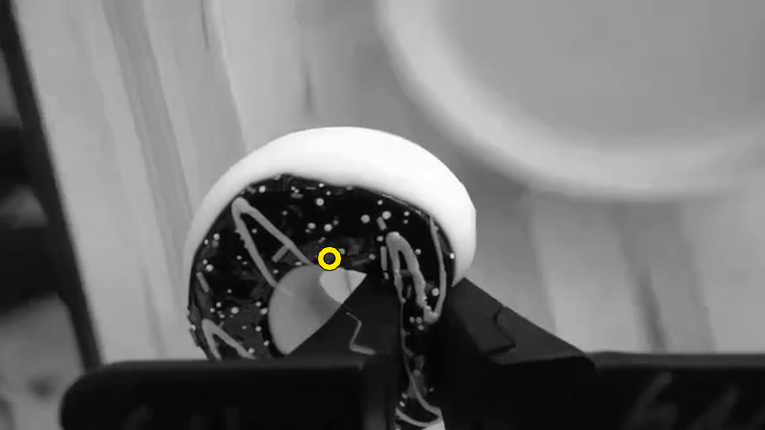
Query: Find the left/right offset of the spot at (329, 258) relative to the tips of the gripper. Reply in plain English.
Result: 2.2 centimeters left, approximately.
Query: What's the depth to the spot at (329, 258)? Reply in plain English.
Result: Maybe 8.5 centimeters.
